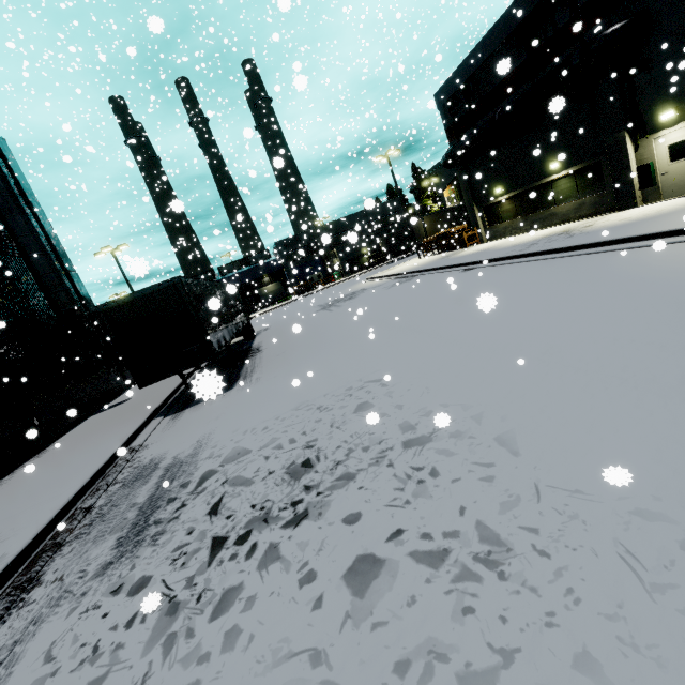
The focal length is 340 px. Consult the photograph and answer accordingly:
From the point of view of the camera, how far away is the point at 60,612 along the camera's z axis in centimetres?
398

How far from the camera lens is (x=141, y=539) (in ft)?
15.8

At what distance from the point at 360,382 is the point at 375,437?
8.31 feet

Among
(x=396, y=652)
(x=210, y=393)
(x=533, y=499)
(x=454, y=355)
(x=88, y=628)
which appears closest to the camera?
(x=210, y=393)

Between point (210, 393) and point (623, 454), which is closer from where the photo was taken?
point (210, 393)

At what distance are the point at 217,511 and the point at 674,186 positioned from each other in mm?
19775

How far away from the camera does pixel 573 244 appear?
468 inches

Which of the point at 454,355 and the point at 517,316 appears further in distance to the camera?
the point at 517,316

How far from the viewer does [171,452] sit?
782 cm

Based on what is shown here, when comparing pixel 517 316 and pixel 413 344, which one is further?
pixel 413 344

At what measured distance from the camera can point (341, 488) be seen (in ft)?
13.8

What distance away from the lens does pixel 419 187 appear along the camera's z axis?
59.9m

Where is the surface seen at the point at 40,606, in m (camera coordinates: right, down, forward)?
(-3.75, 3.27, 4.25)

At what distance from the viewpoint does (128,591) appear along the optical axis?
3.89 meters

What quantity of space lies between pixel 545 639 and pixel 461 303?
9837 mm

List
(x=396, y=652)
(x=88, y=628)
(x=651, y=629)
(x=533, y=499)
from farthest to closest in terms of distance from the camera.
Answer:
1. (x=88, y=628)
2. (x=533, y=499)
3. (x=396, y=652)
4. (x=651, y=629)

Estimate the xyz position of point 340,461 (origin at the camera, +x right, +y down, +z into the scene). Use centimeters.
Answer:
(-2, 167, 479)

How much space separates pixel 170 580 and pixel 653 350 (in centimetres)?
659

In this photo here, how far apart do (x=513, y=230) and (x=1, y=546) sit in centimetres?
2656

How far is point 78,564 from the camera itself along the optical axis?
15.8 feet

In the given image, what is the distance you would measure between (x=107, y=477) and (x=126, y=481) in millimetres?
764

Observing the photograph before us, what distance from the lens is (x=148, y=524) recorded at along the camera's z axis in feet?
16.9

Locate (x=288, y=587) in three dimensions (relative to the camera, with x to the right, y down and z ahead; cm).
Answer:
(-50, 224, 314)
